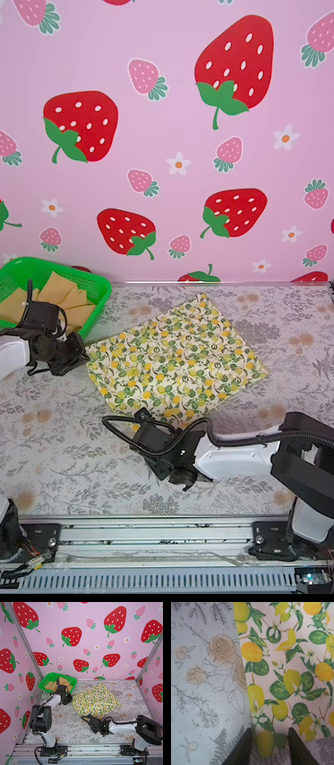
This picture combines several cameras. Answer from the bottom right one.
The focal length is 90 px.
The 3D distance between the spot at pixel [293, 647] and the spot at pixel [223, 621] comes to 3.4 inches.
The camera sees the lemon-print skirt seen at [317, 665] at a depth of 3.8 inches.
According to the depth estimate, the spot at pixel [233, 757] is 2.6 inches from the camera.
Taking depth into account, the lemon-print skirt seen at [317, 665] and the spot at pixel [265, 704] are 3.0 inches apart.
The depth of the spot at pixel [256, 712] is 4.0 inches.
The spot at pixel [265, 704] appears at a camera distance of 3.9 inches.
